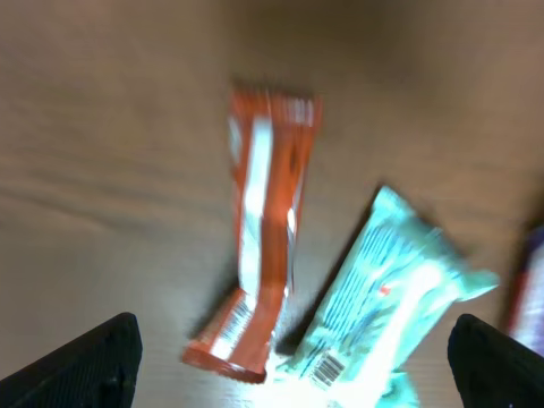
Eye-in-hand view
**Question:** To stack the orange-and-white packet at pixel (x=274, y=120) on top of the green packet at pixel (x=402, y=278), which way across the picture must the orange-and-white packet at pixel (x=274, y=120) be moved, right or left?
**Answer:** Right.

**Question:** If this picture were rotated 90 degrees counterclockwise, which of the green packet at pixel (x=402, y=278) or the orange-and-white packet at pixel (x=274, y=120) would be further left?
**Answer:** The orange-and-white packet.

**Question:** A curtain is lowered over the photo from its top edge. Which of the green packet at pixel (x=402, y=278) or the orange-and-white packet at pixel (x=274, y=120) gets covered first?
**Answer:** The orange-and-white packet.

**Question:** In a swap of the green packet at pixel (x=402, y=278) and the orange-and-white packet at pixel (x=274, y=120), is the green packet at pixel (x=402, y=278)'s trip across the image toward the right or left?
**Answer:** Left.

